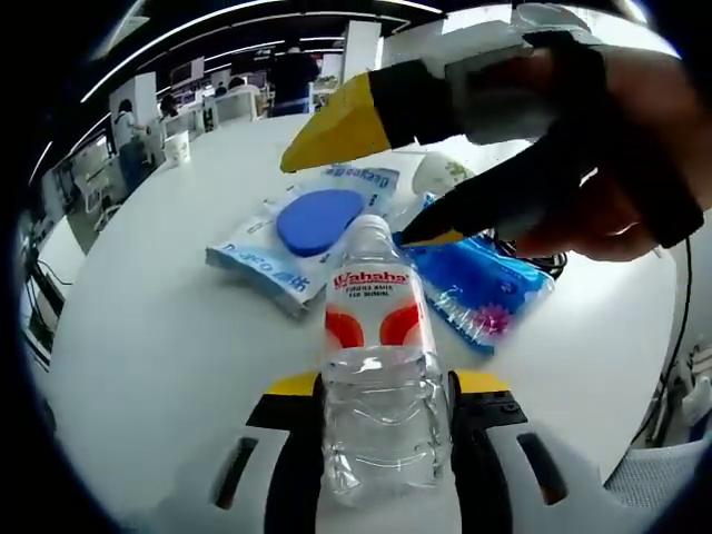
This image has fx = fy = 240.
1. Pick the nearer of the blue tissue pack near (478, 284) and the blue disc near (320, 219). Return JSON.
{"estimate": "blue tissue pack"}
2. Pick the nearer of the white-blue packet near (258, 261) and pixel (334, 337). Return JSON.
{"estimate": "pixel (334, 337)"}
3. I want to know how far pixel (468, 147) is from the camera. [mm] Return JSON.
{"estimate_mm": 552}
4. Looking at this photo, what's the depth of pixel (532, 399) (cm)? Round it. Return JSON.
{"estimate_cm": 12}
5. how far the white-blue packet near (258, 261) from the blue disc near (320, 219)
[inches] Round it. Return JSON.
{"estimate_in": 3}
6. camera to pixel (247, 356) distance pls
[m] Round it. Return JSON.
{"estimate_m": 0.13}
